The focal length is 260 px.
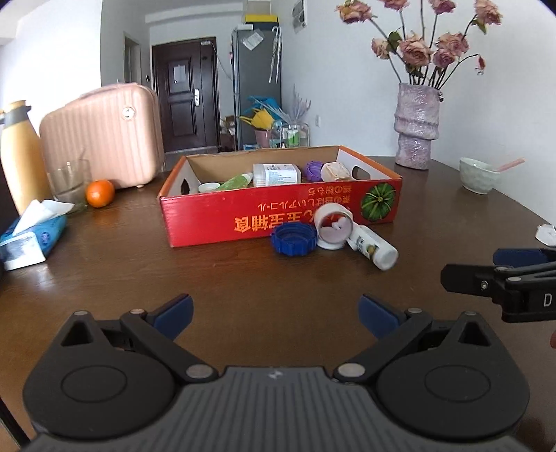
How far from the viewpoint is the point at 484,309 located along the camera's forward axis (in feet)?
0.668

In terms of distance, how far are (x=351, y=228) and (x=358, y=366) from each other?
0.807 ft

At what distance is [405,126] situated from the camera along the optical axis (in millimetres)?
608

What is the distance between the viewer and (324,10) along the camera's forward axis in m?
1.324

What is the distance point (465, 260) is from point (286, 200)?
0.837 feet

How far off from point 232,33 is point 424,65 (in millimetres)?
2869

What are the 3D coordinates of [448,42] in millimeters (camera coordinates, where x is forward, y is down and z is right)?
(384, -445, 401)

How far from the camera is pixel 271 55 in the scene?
2.542m

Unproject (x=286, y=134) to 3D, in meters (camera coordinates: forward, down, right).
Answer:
(2.006, -0.790, 0.075)

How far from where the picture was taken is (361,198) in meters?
0.336

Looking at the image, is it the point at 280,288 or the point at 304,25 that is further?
the point at 304,25

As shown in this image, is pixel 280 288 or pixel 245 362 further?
pixel 280 288

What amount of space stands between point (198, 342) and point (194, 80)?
4833 mm

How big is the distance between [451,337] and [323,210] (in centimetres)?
23.8

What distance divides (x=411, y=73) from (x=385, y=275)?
56.7 centimetres

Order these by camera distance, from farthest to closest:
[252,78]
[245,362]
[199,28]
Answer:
1. [199,28]
2. [252,78]
3. [245,362]

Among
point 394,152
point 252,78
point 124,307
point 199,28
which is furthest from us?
point 199,28

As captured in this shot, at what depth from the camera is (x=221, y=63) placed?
3832 millimetres

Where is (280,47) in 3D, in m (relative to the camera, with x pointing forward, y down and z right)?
(2.474, -2.151, 0.036)

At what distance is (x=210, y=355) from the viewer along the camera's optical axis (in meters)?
0.185

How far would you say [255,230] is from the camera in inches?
12.95

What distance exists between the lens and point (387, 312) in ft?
0.342
